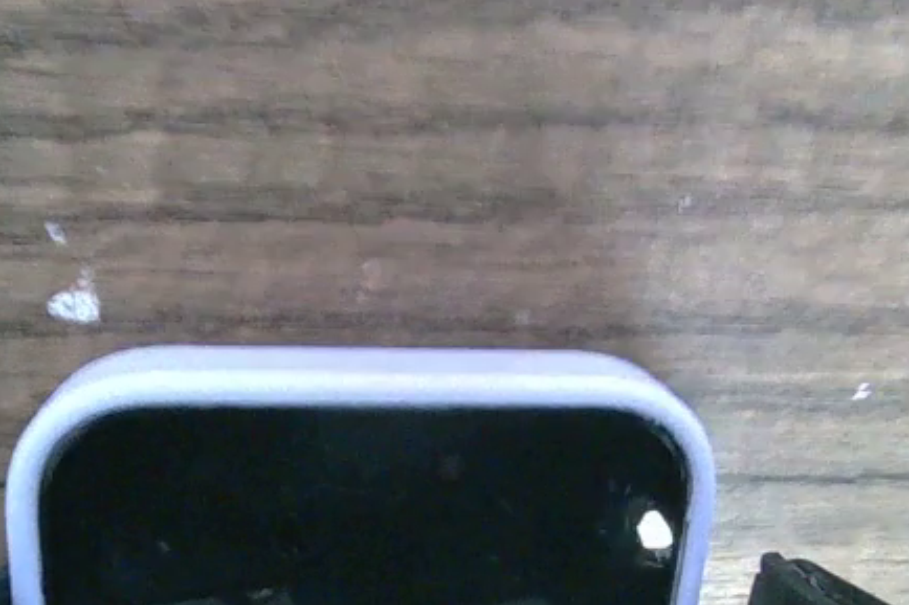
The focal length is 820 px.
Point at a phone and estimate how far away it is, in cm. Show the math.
Location: (319, 578)
Edge pixels: (11, 578), (700, 578)
Apparent size = 700 − 11 = 689 px
Actual size ≈ 7.5 cm
Distance from the camera = focal length × actual size ÷ apparent size = 820 × 7.5 ÷ 689 = 8.9 cm
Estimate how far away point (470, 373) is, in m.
0.086
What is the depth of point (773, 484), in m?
0.107
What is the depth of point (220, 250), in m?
0.088
